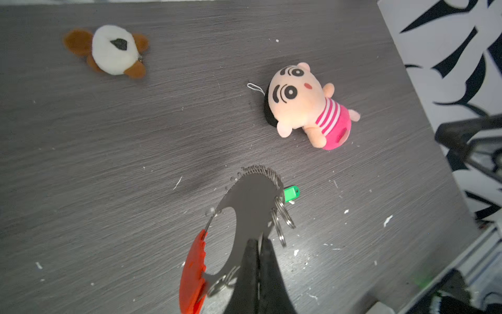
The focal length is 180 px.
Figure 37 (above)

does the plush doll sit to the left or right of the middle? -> Left
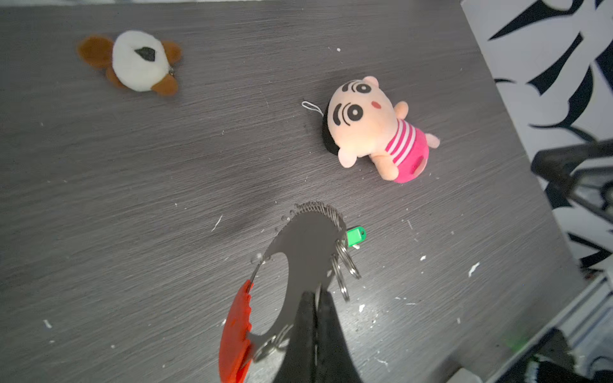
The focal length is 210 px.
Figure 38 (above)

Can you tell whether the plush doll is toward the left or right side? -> Left
